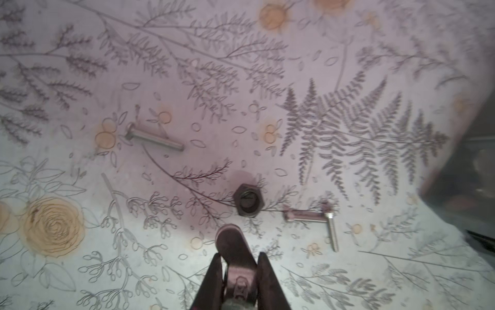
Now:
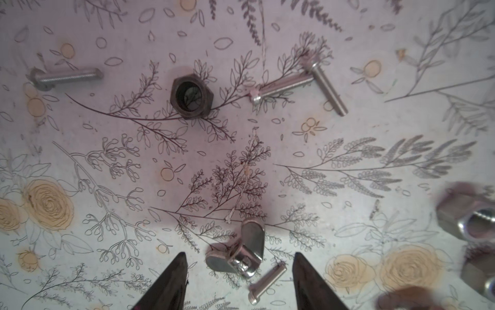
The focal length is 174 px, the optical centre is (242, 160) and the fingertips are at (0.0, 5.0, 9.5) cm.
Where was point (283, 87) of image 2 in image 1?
[309, 219]
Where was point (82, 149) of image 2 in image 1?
[128, 192]
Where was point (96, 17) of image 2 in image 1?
[201, 110]
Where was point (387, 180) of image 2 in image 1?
[346, 303]
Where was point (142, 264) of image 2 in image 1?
out of view
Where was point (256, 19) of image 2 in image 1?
[305, 169]
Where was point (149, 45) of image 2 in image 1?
[231, 148]
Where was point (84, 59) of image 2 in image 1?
[175, 129]
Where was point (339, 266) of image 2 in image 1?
out of view
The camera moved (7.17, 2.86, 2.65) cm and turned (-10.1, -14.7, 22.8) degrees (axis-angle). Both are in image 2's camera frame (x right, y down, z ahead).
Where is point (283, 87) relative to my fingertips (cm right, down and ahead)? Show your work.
Match in image 1: (309, 219)
Lens distortion: small
Corrected for the turn = (309, 219) rotated by (10.1, 14.7, -22.8) degrees = (378, 150)
Disparity in x = 378 − 283 = 95 px
Pixels from centre = 378 − 242 = 136 px
Depth = (focal length × move right − pixels from centre × move ahead) / disparity = (174 × 7.17 − 136 × 2.65) / 95 = (1247.58 − 360.4) / 95 = 887.18 / 95 = 9.3 cm
Right of the camera ≈ 2.3 cm
Down from the camera ≈ -3.7 cm
From the fingertips = (right, down, depth) − fingertips = (2.3, -3.7, 9.3) − (0.0, 5.0, 9.5) = (2.3, -8.7, -0.2) cm
Between the fingers? no
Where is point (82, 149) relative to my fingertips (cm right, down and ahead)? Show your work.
Match in image 1: (128, 192)
Lens distortion: small
Corrected for the turn = (128, 192) rotated by (10.1, 14.7, -22.8) degrees = (197, 188)
Disparity in x = 197 − 82 = 115 px
Pixels from centre = 197 − 242 = -45 px
Depth = (focal length × move right − pixels from centre × move ahead) / disparity = (174 × 7.17 − (-45) × 2.65) / 115 = (1247.58 − (-119.25)) / 115 = 1366.83 / 115 = 11.9 cm
Right of the camera = (x − centre x) × depth / focal length = (82 − 242) × 11.9 / 174 = -10.9 cm
Down from the camera = (y − centre y) × depth / focal length = (149 − 160) × 11.9 / 174 = -0.8 cm
From the fingertips = (right, down, depth) − fingertips = (-10.9, -0.8, 11.9) − (0.0, 5.0, 9.5) = (-10.9, -5.8, 2.4) cm
Between the fingers? no
